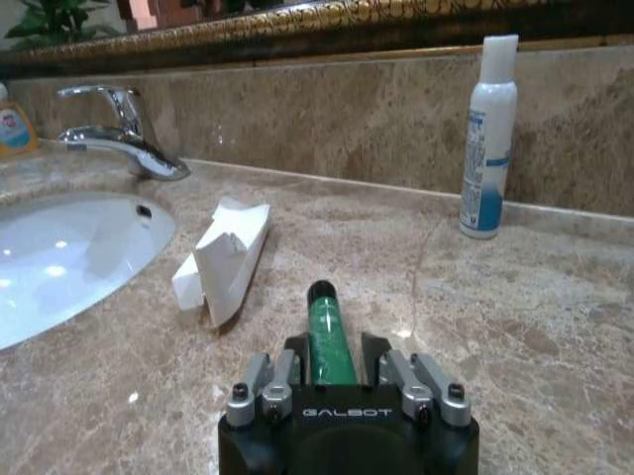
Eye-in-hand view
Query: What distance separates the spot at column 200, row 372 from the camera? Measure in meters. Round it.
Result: 0.23 m
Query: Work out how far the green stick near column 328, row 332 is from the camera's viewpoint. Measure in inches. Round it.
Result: 9 in
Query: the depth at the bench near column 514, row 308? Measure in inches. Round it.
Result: 10 in
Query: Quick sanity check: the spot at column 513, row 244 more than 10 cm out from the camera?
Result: yes
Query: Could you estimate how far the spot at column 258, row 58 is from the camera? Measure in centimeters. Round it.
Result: 49 cm
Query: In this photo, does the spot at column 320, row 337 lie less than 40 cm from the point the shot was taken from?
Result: yes
